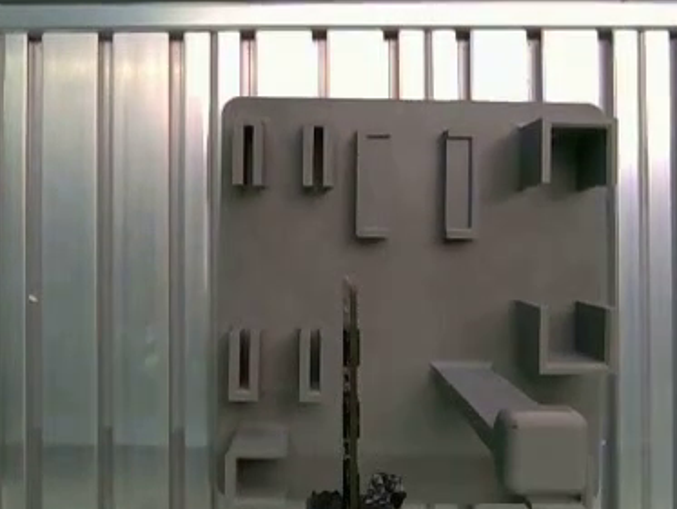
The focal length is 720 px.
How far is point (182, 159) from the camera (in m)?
0.396
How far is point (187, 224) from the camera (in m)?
0.395
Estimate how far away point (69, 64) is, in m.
0.398
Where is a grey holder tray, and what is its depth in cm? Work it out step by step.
Position in the image: (463, 213)
Opposite edges: (412, 498), (420, 102)
Size in pixels = sqrt((420 - 412)^2 + (498 - 102)^2) = 396 px
True size: about 21.5 cm
Distance from the camera = focal length * true size / size in pixels = 720 * 21.5 / 396 = 39.1 cm
